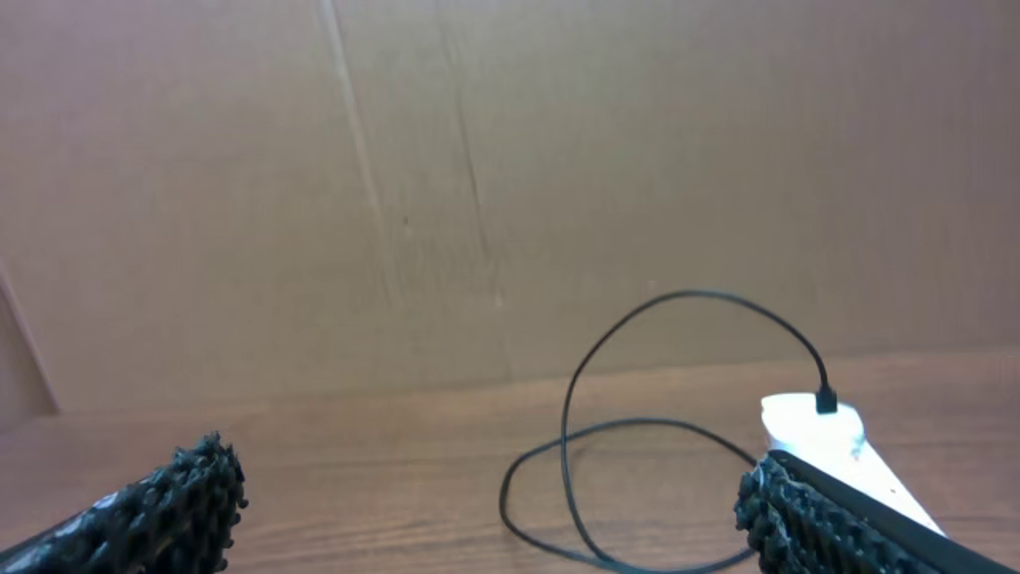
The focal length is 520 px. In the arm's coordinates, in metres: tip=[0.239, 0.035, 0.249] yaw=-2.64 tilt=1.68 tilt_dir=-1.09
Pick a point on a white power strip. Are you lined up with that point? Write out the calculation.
White power strip: at (819, 437)
Going straight down, the gripper lands: below the picture
Offset right in the picture ≈ 0.204 m
Offset up in the picture ≈ 0.264 m
Picture right, in the arm's axes = (cos(yaw), sin(yaw)) = (cos(-2.64), sin(-2.64)) = (-0.877, -0.481)
Picture up, in the arm's axes = (-sin(yaw), cos(yaw)) = (0.481, -0.877)
Move = offset right * picture right + offset up * picture up = 0.204 * (-0.877, -0.481) + 0.264 * (0.481, -0.877) = (-0.052, -0.330) m
Target = tip + move = (0.239, 0.035) + (-0.052, -0.330) = (0.187, -0.295) m
Length of the move = sqrt((-0.052)^2 + (-0.330)^2) = 0.334 m
Lined up (within 0.02 m)? 0.334 >= 0.02, so no
